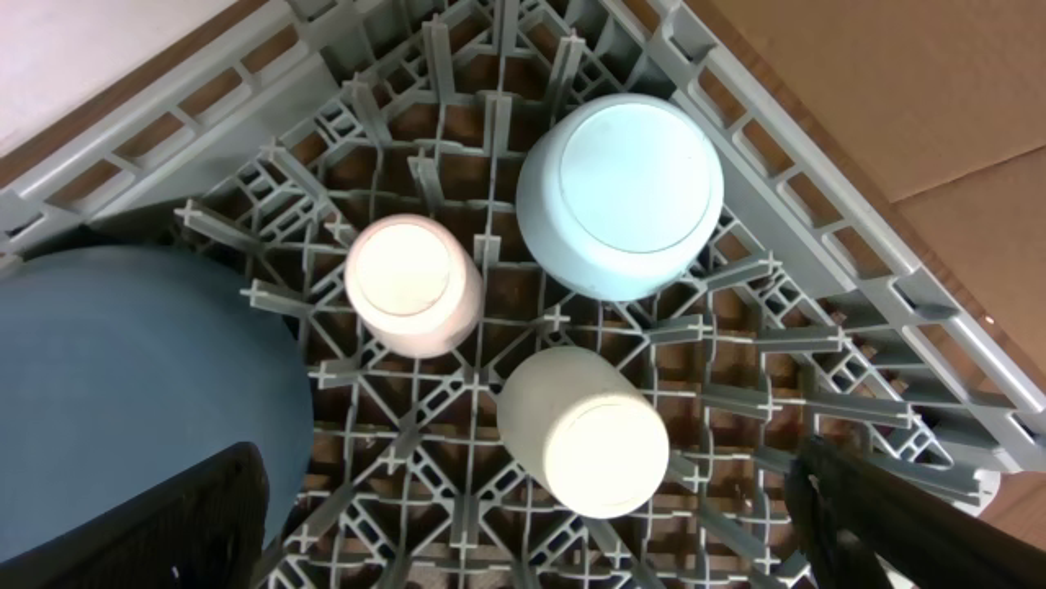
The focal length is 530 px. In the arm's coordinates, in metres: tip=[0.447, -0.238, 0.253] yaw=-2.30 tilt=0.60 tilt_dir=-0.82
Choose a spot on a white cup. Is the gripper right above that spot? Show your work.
White cup: pixel (579, 424)
Going straight down, the gripper lands at: (495, 414)
Offset right in the image ≈ 0.034 m
Offset up in the image ≈ 0.001 m
Image right, in the arm's axes = (cos(yaw), sin(yaw)) = (cos(-2.30), sin(-2.30)) = (-0.666, -0.746)
Image up, in the arm's axes = (-sin(yaw), cos(yaw)) = (0.746, -0.666)
Move = offset right × image right + offset up × image up = 0.034 × (-0.666, -0.746) + 0.001 × (0.746, -0.666) = (-0.022, -0.026) m
New position = tip + move = (0.447, -0.238) + (-0.022, -0.026) = (0.425, -0.264) m
Length of the move = √((-0.022)² + (-0.026)²) = 0.034 m
Lined up (within 0.02 m)? 0.034 ≥ 0.02, so no
